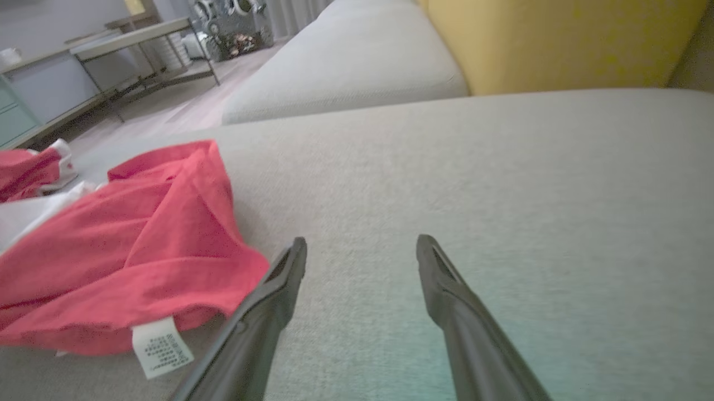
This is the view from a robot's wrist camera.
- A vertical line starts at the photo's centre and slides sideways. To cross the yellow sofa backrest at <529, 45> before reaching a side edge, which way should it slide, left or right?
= right
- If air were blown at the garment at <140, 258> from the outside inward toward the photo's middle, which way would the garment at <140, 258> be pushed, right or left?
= right
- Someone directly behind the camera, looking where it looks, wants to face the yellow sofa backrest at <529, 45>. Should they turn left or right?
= right
